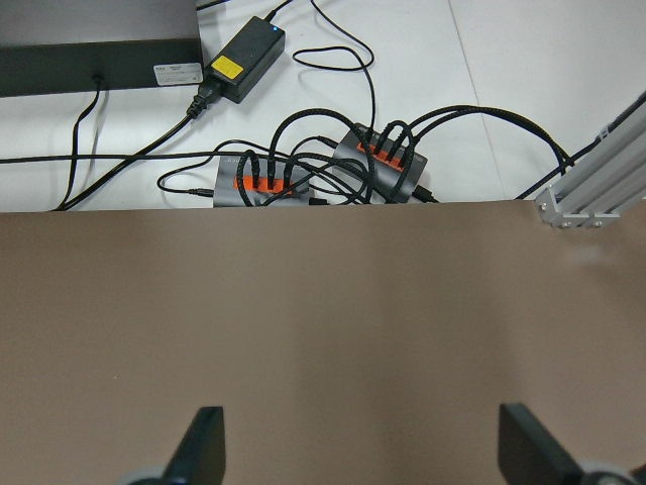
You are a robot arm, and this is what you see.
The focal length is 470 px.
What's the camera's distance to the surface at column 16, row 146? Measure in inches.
17.8 in
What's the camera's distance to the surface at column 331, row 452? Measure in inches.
12.4 in
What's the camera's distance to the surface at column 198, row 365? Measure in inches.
13.0 in
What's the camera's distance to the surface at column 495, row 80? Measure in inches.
22.7 in
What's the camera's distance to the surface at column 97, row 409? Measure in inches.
12.2 in
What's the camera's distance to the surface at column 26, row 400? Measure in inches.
12.1 in
